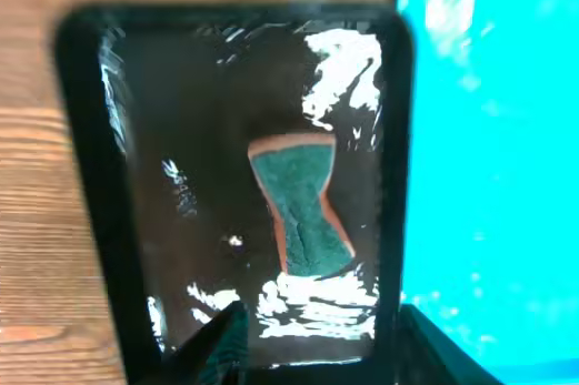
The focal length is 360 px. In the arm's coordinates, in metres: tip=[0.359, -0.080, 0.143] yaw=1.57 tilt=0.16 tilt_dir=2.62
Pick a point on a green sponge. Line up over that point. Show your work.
Green sponge: at (302, 209)
Going straight down, the gripper lands at: (303, 180)
Error right in the picture ~ 0.000 m
Error up in the picture ~ -0.019 m
Picture right, in the arm's axes = (cos(yaw), sin(yaw)) = (cos(1.57), sin(1.57)) = (0.001, 1.000)
Picture up, in the arm's axes = (-sin(yaw), cos(yaw)) = (-1.000, 0.001)
Move = error right * picture right + error up * picture up = 0.000 * (0.001, 1.000) + (-0.019) * (-1.000, 0.001) = (0.019, 0.000) m
Goal = tip + move = (0.359, -0.080) + (0.019, 0.000) = (0.378, -0.080) m
Length of the move = sqrt(0.019**2 + 0.000**2) = 0.019 m
Lined up before the move (within 0.02 m)? 0.019 < 0.02, so yes
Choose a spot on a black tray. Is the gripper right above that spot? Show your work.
Black tray: at (112, 214)
Going straight down, the gripper lands at: (303, 180)
Error right in the picture ~ -0.125 m
Error up in the picture ~ -0.027 m
Picture right, in the arm's axes = (cos(yaw), sin(yaw)) = (cos(1.57), sin(1.57)) = (0.001, 1.000)
Picture up, in the arm's axes = (-sin(yaw), cos(yaw)) = (-1.000, 0.001)
Move = error right * picture right + error up * picture up = -0.125 * (0.001, 1.000) + (-0.027) * (-1.000, 0.001) = (0.027, -0.125) m
Goal = tip + move = (0.359, -0.080) + (0.027, -0.125) = (0.386, -0.205) m
Length of the move = sqrt(0.027**2 + (-0.125)**2) = 0.128 m
Lined up (within 0.02 m)? 0.128 >= 0.02, so no
